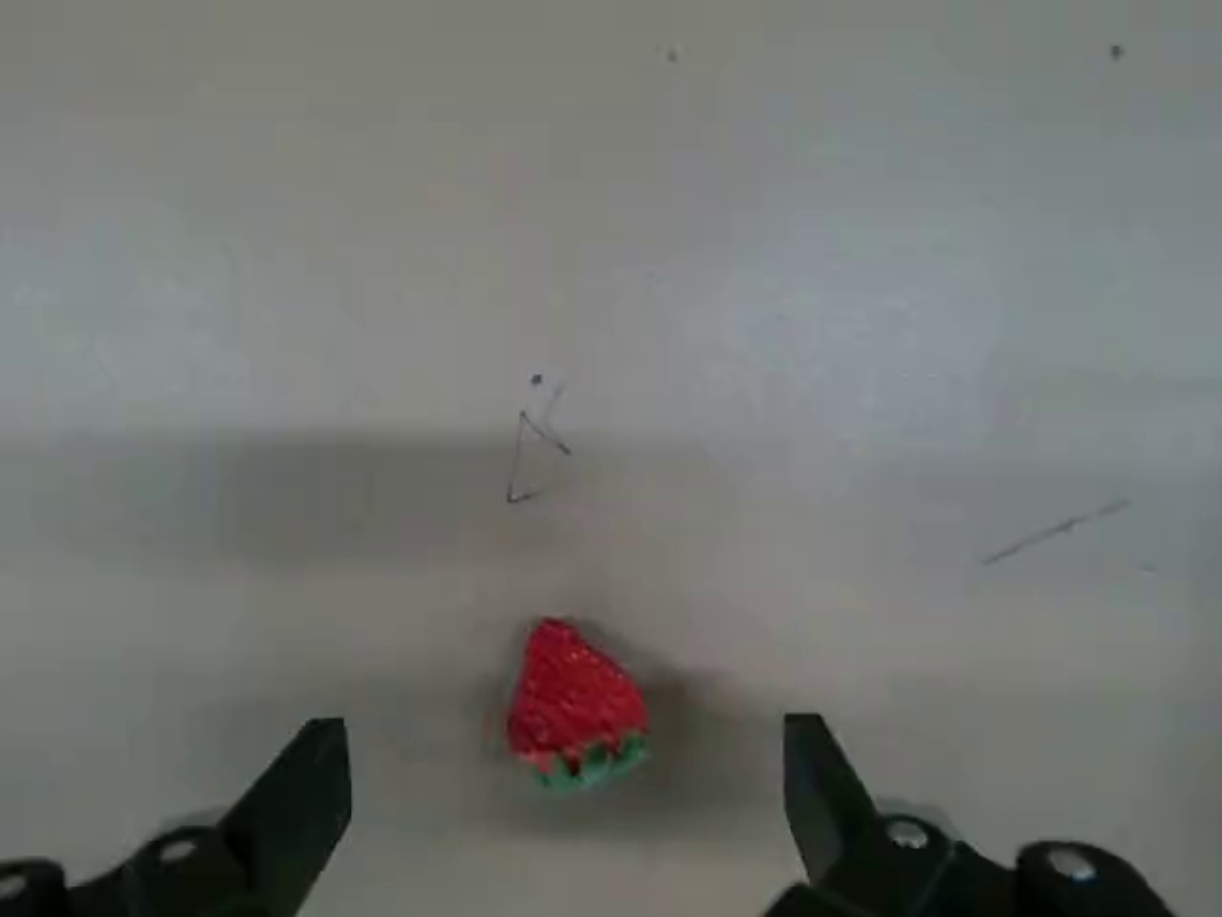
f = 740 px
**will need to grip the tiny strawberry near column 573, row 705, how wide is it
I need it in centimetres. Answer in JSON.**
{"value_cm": 3.3}

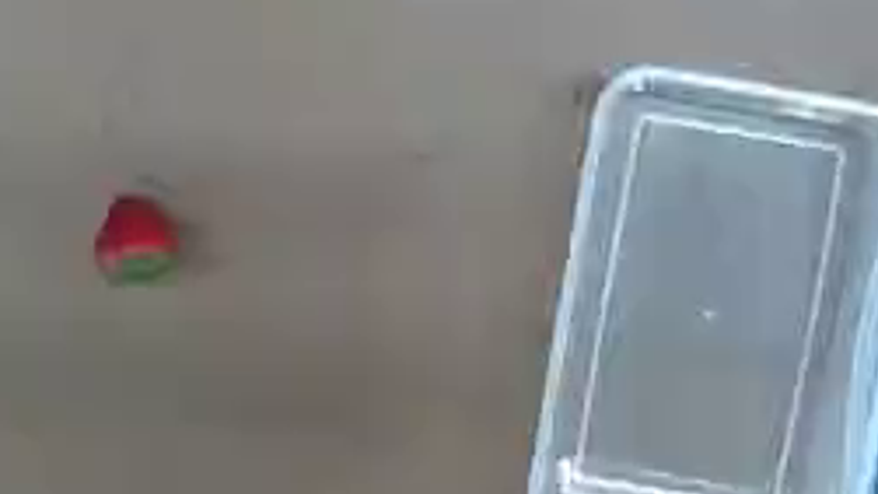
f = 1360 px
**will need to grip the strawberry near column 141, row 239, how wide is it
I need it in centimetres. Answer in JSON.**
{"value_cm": 3.5}

